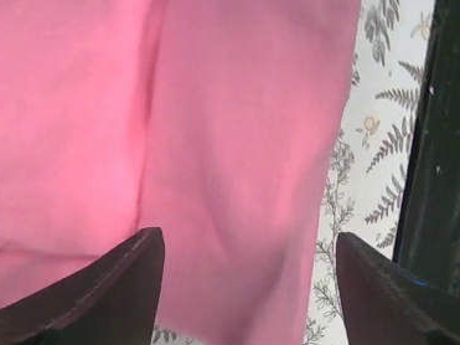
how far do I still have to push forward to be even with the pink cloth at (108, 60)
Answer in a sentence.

In the pointing direction, the distance still to close between the jaws and the pink cloth at (108, 60) is 8.5 cm.

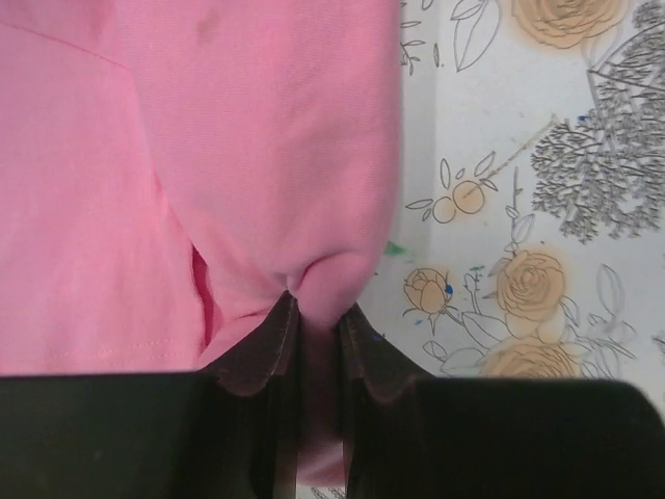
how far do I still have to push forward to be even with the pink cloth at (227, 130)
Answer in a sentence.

In the pointing direction, the distance still to close between the jaws and the pink cloth at (227, 130) is 2.6 cm.

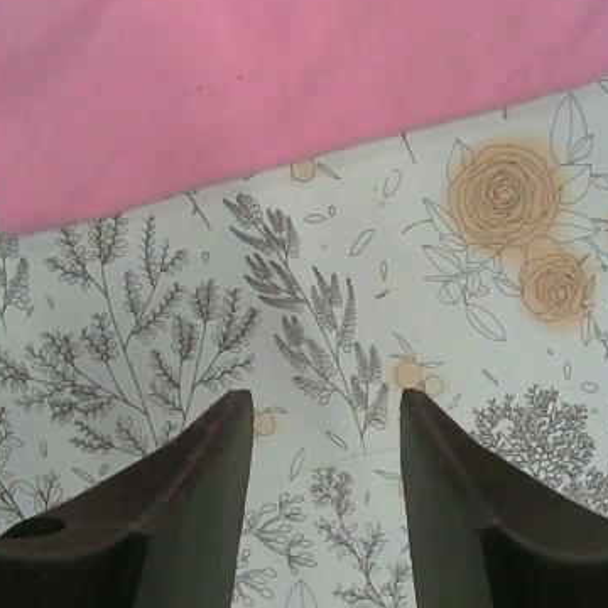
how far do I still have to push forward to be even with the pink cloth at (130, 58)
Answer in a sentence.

In the pointing direction, the distance still to close between the jaws and the pink cloth at (130, 58) is 13.8 cm.

